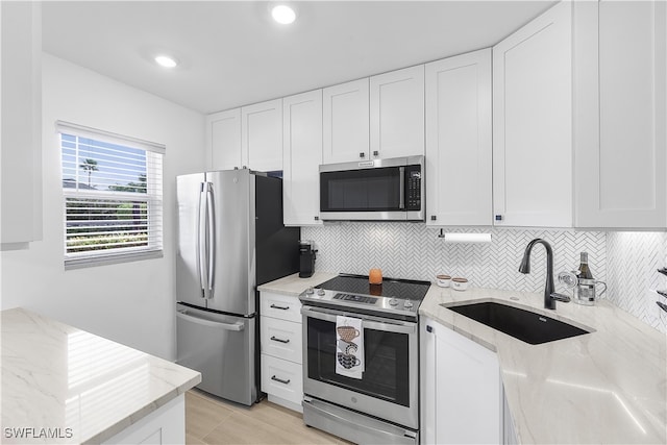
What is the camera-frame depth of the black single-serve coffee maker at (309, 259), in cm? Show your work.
Opposite edges: (308, 240), (307, 278)
Real size across the view ≈ 33.4 cm
Apparent size = √((308 − 307)² + (278 − 240)²) = 38 px
Focal length ≈ 280 px
Depth = focal length × real size / apparent size = 280 × 33.4 / 38 = 246.1 cm
